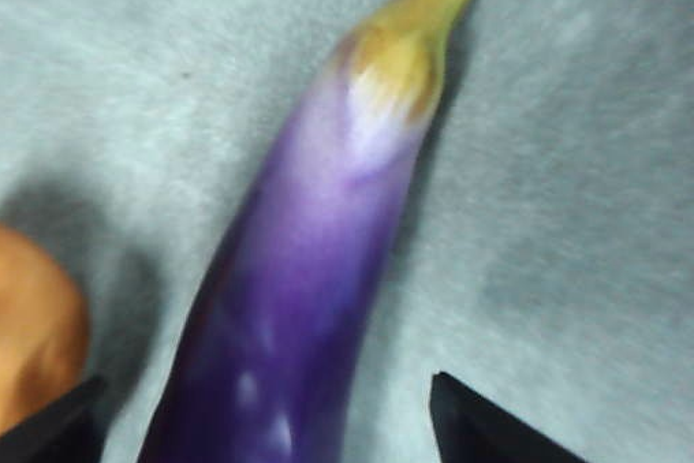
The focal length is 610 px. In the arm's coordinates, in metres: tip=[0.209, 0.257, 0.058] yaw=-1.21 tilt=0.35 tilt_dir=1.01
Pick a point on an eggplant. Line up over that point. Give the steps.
Eggplant: pixel (284, 317)
Going straight down, the gripper lands at: (272, 394)
Gap right in the image ≈ 0.005 m
Gap up in the image ≈ 0.018 m
Image right, in the arm's axes = (cos(yaw), sin(yaw)) = (cos(-1.21), sin(-1.21)) = (0.353, -0.936)
Image up, in the arm's axes = (-sin(yaw), cos(yaw)) = (0.936, 0.353)
Move = gap right × image right + gap up × image up = 0.005 × (0.353, -0.936) + 0.018 × (0.936, 0.353) = (0.019, 0.002) m
Target = tip + move = (0.209, 0.257) + (0.019, 0.002) = (0.228, 0.259) m
Length of the move = √(0.019² + 0.002²) = 0.019 m
Lined up before moving (within 0.02 m)? 0.019 < 0.02, so yes
